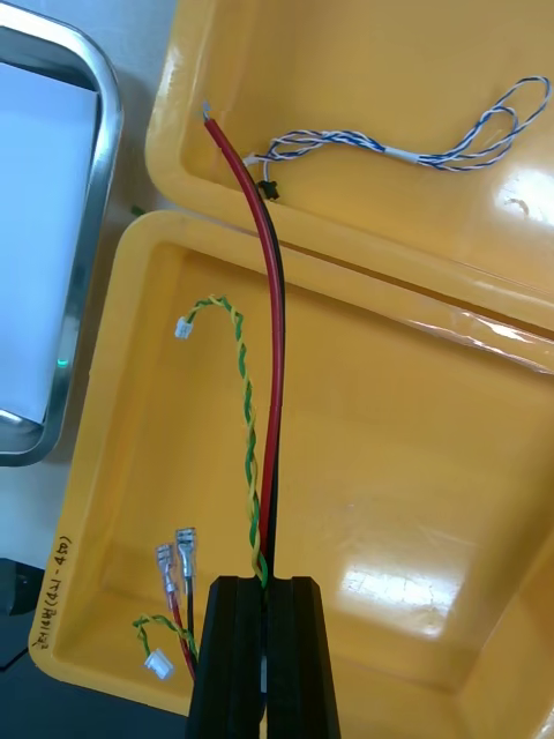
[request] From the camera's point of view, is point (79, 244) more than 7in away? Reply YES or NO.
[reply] YES
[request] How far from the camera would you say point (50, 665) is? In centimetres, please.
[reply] 29.1cm
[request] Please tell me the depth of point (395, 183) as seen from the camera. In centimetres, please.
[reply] 26.4cm
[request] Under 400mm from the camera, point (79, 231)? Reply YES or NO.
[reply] YES
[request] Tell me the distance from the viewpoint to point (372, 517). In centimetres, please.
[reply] 32.6cm
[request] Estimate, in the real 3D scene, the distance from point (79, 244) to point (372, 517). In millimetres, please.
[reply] 263mm
